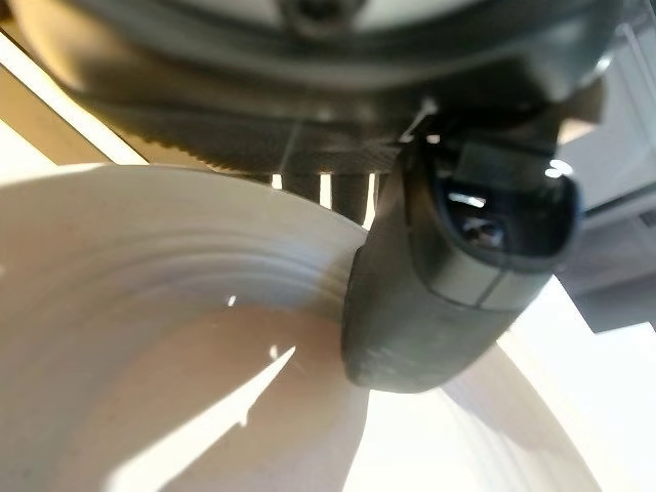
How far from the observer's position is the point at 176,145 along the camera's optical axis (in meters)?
0.079

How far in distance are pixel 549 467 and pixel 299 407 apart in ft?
0.313

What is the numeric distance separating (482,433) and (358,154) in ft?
0.363

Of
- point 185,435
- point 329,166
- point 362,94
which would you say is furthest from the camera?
point 185,435

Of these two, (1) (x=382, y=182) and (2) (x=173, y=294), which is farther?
(2) (x=173, y=294)

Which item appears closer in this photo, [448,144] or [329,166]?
[448,144]

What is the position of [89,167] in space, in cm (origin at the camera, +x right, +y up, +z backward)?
(-7.5, 2.7, -9.2)

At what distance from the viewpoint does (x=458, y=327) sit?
2.69 inches

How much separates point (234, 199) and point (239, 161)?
1.7 centimetres

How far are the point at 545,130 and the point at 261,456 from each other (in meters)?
0.125

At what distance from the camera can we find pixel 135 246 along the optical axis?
11.5 cm

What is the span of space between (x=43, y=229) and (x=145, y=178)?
33mm

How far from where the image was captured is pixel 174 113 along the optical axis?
6.6 centimetres

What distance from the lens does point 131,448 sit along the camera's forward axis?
0.332ft

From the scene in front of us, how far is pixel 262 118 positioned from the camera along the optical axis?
0.066 meters

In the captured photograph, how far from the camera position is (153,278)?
4.81 inches

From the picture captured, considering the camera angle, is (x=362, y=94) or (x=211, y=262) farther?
(x=211, y=262)

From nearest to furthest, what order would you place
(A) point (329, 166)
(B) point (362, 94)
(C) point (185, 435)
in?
1. (B) point (362, 94)
2. (A) point (329, 166)
3. (C) point (185, 435)

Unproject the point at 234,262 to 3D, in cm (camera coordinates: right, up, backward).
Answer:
(-3.9, -0.2, -11.3)

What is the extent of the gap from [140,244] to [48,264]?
0.026 metres

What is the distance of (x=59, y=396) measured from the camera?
0.099 metres

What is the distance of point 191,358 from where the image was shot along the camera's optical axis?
11.8cm

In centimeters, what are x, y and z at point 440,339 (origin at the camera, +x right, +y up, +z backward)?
(2.3, -1.9, -7.3)
